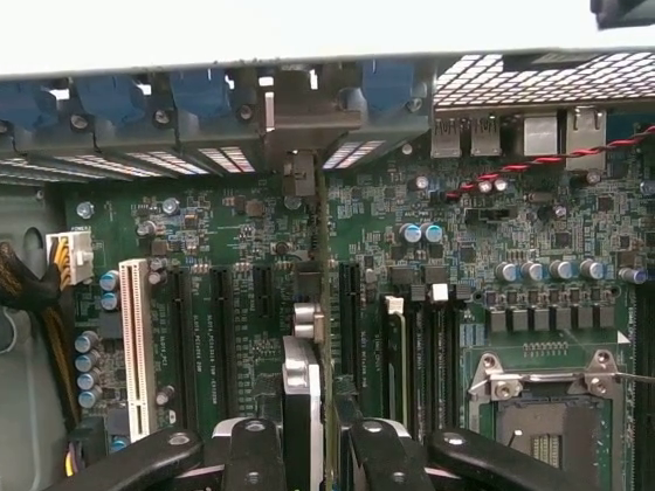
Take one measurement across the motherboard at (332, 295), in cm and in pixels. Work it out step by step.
Real size ≈ 26.5 cm
Edge pixels: (95, 274), (636, 322)
Apparent size = sqrt((636 - 95)^2 + (322 - 274)^2) = 543 px
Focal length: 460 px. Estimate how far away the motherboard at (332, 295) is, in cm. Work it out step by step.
Distance = focal length * real size / apparent size = 460 * 26.5 / 543 = 22.4 cm
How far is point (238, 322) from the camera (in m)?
0.225
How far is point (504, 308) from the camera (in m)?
0.222
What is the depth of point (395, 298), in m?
0.206
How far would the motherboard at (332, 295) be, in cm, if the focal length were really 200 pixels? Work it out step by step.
Distance = focal length * real size / apparent size = 200 * 26.5 / 543 = 9.8 cm
